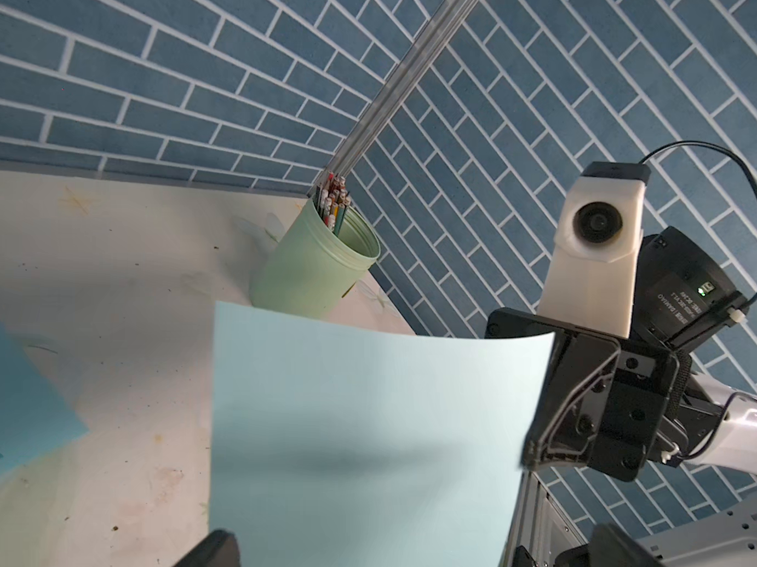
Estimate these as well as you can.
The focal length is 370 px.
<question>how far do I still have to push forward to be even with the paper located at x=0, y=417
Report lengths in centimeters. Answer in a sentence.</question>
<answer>The paper located at x=0, y=417 lies ahead of the gripper tips, along the gripper axis, by 14 cm.</answer>
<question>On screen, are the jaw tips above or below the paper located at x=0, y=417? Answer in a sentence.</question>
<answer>The jaw tips appear below the paper located at x=0, y=417 in the camera image.</answer>
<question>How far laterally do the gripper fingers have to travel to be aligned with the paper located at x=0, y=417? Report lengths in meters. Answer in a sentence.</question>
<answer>The lateral offset of the paper located at x=0, y=417 from the gripper fingertips is 0.29 m left.</answer>
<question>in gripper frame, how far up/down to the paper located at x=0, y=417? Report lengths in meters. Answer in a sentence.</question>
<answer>The up/down move of the end effector in its own frame that lines it up with the paper located at x=0, y=417 is 0.09 m down.</answer>
